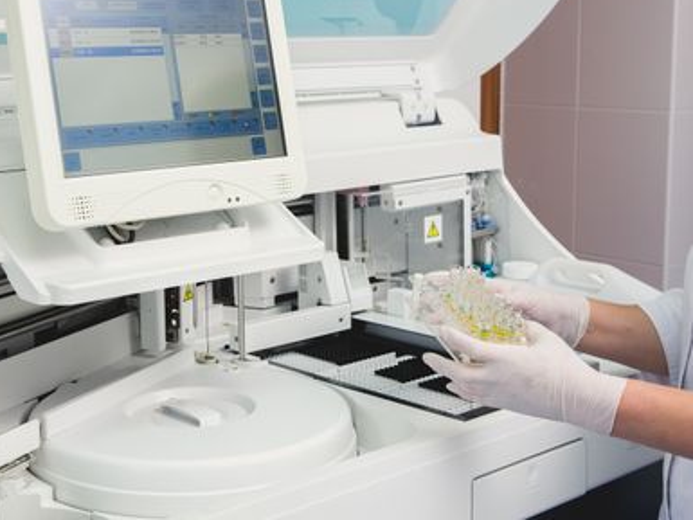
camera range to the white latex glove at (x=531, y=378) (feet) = 6
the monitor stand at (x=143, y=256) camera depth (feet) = 6
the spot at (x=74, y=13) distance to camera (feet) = 6
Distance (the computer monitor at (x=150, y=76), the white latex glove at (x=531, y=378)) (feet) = 2
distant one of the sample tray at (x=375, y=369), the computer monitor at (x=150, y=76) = sample tray
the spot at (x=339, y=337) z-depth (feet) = 8
